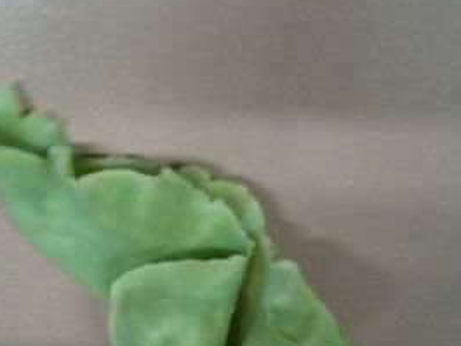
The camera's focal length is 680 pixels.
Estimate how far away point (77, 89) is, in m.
0.139
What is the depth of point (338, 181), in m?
0.146
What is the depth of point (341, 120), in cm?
14.2
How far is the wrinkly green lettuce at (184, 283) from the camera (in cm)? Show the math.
True span ≈ 3.9 cm
Edges: (111, 337), (263, 227)
Apparent span = √((263 - 111)² + (337 - 227)²) = 188 px
Depth = focal length × true span / apparent span = 680 × 3.9 / 188 = 14.1 cm
